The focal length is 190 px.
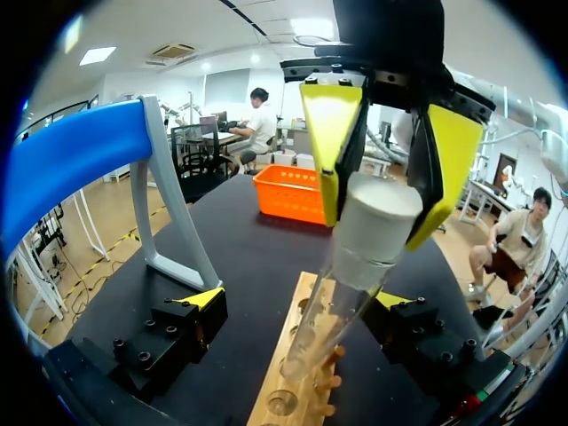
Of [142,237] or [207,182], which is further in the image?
[207,182]

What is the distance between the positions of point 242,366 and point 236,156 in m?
2.363

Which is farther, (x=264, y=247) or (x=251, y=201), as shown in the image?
(x=251, y=201)

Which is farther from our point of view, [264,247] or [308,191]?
[308,191]

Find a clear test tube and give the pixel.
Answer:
(324, 333)

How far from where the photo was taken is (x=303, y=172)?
523mm

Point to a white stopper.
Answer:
[377, 223]

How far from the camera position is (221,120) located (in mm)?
4769

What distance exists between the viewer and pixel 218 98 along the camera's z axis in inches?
183.44

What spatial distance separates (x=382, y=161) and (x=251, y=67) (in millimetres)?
5005

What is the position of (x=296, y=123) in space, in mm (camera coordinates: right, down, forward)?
(83, -2098, 3656)

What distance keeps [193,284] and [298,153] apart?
3.715 meters

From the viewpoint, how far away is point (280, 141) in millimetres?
3808

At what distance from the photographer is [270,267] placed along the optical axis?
313 mm

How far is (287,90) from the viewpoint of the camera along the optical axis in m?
4.221

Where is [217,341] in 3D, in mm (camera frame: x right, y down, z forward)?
(-94, 150, 188)

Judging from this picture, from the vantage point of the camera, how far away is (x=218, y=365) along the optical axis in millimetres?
160

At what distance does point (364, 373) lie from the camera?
16.3 centimetres

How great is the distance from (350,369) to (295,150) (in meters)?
3.815
